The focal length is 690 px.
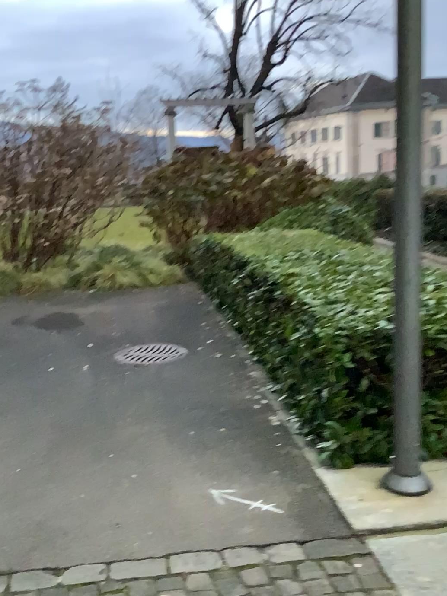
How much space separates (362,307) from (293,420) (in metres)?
0.76

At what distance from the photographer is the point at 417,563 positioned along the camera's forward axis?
261cm

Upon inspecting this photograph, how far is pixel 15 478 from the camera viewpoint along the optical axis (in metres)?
3.37

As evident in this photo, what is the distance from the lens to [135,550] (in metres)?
2.72

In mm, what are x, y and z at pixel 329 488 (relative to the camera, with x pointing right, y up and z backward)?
(485, -873, -3173)

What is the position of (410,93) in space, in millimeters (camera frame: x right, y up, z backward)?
(720, 789, -2699)

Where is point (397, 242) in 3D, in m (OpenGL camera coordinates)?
(0.72, 0.23, -2.89)

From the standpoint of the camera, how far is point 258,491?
10.4 ft

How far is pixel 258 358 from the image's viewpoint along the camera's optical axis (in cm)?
488

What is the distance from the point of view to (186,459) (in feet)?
11.6

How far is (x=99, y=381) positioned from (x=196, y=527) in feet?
7.19

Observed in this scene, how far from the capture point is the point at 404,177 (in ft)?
9.34

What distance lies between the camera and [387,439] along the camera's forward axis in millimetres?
3413

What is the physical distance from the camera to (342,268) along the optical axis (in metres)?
4.68

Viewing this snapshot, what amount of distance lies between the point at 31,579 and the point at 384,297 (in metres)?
2.36
